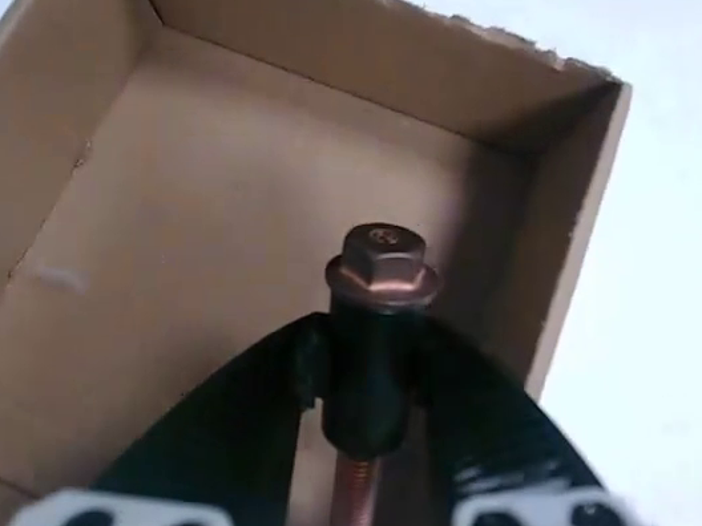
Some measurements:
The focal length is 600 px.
Q: Which is the more distant of the spot at (390,104) and the black sleeve at (363,387)?
A: spot at (390,104)
Q: Say which is more distant from the camera: the copper bolt at (383,270) or the spot at (243,509).
A: copper bolt at (383,270)
Q: Of the spot at (335,148) and the spot at (384,24), which one is farther from the camera?
A: spot at (335,148)
Q: How far does the spot at (700,328) lie from the point of view of this shot (cm)?
A: 17.8
Q: I want to know how far the spot at (640,57) is from the camera. Use cm.
A: 20.3
Q: Let me know the depth of the spot at (666,165). Use cm.
A: 19.2
Q: How long would a straight line from the black sleeve at (363,387) to the spot at (700,328) be (cm)?
A: 11.5
